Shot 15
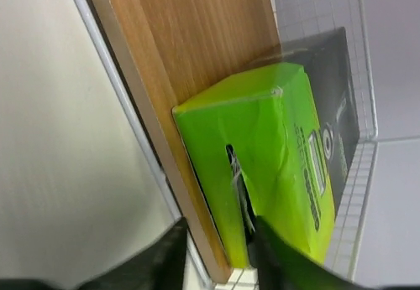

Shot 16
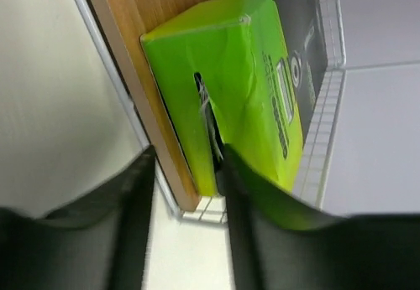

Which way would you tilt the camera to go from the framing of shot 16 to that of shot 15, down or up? up
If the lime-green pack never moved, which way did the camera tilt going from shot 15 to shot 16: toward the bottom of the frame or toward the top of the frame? toward the bottom of the frame
